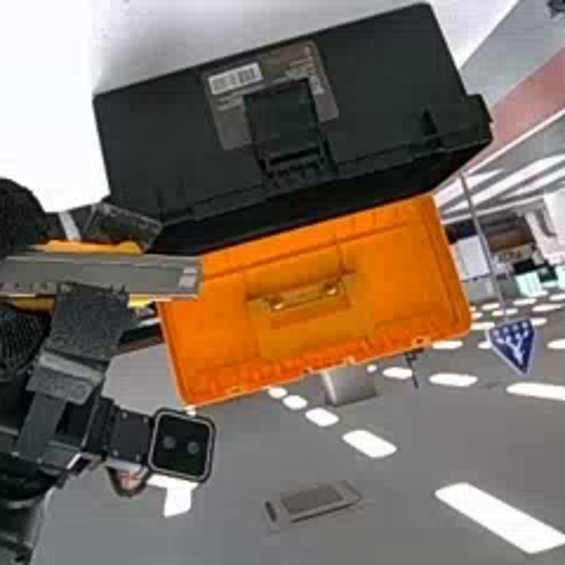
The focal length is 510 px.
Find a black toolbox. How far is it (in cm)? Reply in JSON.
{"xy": [316, 128], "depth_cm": 44.9}
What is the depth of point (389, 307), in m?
0.641
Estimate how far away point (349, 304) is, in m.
0.644
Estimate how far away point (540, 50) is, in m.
2.562
